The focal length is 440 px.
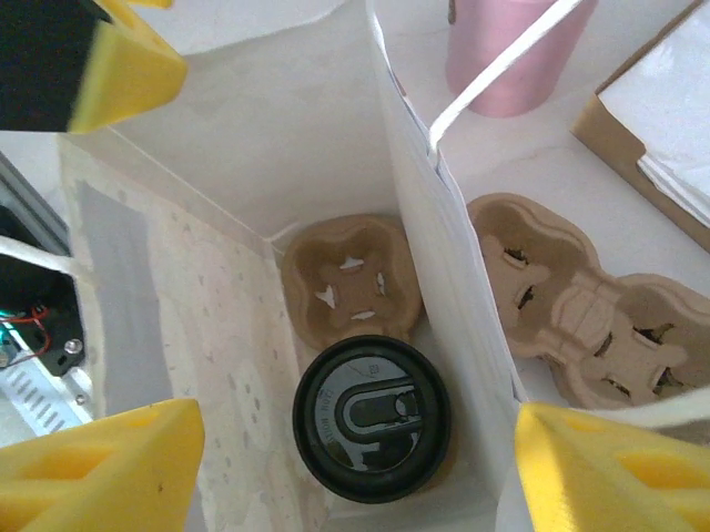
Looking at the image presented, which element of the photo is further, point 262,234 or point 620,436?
point 262,234

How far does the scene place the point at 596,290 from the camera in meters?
0.298

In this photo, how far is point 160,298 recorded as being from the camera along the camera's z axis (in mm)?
173

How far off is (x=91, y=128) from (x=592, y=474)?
15.0 cm

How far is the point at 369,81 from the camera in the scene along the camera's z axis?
177 mm

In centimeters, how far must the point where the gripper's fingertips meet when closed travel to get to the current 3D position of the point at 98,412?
8.6

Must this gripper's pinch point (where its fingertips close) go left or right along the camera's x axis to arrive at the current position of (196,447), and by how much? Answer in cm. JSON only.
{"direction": "left", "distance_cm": 3.5}

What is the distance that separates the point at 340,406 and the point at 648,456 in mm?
179

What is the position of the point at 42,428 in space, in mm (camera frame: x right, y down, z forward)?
(-291, 152, 405)

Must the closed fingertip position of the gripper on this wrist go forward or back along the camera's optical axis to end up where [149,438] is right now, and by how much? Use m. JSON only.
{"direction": "back", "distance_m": 0.021}

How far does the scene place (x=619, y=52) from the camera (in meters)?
0.400

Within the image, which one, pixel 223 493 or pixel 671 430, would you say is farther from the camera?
pixel 671 430

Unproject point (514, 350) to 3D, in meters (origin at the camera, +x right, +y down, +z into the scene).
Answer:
(0.109, 0.057, 0.293)

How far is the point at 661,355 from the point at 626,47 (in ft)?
0.932

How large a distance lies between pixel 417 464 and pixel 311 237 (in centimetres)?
18.4

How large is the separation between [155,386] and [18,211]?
1.364 ft

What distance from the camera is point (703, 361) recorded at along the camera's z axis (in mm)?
294

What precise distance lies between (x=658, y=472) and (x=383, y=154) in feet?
0.671

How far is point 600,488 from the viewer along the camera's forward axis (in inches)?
2.50

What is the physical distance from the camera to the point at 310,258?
1.156 ft

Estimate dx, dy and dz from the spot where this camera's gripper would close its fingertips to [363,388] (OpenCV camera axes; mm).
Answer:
(4, 32, 141)

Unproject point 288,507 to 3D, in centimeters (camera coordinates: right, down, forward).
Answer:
(-3.5, 13.2, 23.6)

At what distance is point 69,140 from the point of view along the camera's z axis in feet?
0.483

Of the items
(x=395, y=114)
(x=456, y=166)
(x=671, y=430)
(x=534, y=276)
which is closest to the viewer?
(x=395, y=114)

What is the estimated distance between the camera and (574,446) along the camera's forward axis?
7.1 centimetres

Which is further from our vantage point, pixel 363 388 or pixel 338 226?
pixel 338 226

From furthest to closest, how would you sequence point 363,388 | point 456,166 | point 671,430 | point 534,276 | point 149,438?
1. point 456,166
2. point 534,276
3. point 671,430
4. point 363,388
5. point 149,438
